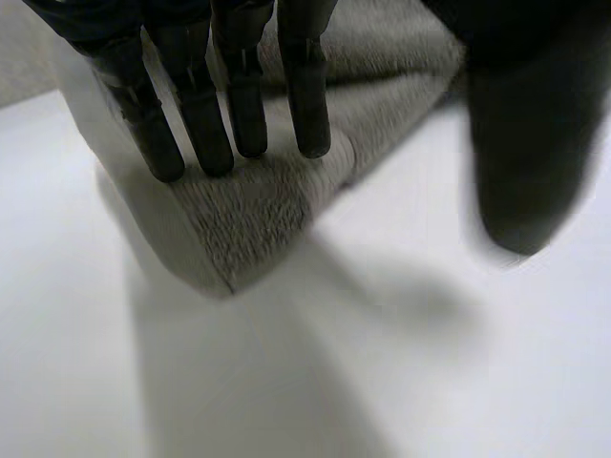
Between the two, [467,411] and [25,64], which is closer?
[467,411]

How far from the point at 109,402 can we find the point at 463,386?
0.20m

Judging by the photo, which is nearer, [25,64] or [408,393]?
[408,393]

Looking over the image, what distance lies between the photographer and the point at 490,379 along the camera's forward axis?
0.20 metres

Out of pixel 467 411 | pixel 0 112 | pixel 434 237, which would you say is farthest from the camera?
pixel 0 112

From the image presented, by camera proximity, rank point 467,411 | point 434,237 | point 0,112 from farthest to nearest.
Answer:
point 0,112 > point 434,237 > point 467,411

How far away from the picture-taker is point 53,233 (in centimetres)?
29.4

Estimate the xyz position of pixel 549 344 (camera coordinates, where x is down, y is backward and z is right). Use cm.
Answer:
(6.4, -21.0, 13.7)

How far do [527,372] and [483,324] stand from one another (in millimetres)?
32

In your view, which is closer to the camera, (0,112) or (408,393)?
(408,393)

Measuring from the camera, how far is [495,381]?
0.656 ft

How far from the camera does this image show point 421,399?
197mm

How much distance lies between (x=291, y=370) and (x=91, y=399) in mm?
115

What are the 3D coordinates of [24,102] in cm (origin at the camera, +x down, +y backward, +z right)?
(-19.3, -55.1, -41.9)

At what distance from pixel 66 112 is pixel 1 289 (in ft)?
1.01

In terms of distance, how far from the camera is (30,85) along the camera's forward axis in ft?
1.83

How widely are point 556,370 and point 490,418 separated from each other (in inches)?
1.88

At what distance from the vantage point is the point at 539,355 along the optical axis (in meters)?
0.21

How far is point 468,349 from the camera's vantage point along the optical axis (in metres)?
0.21

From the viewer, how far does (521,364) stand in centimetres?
20.5

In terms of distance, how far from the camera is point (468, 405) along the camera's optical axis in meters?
0.19

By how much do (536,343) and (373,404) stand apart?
9.9cm

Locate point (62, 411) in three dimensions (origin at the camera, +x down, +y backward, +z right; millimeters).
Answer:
(101, -209, -137)
